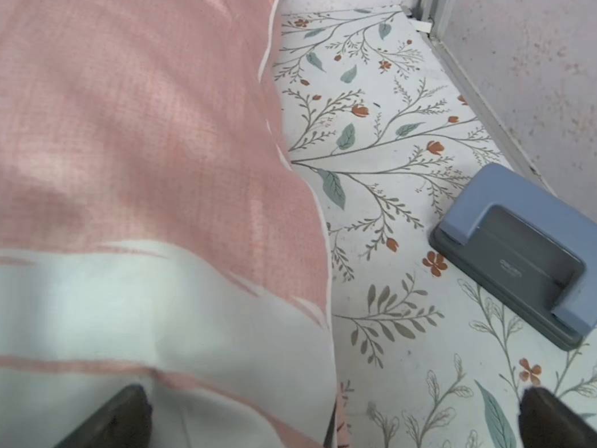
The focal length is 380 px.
- the pink fabric at pixel (34,98) horizontal side vs hand: left
- the pink fabric at pixel (34,98) along-axis offset from the gripper tips (cm): 5.3
- wrist frame vert delta from the gripper axis to the pink fabric at pixel (34,98) (cm): up by 6.0
